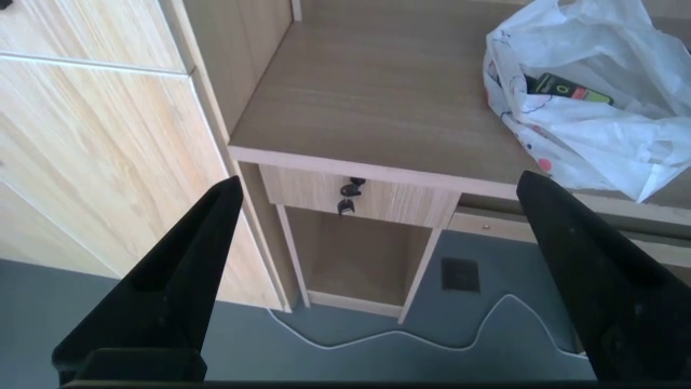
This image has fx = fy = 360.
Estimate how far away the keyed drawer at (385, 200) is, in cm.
53.6
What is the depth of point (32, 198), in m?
0.658
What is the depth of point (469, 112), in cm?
51.6
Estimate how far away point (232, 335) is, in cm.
99.1
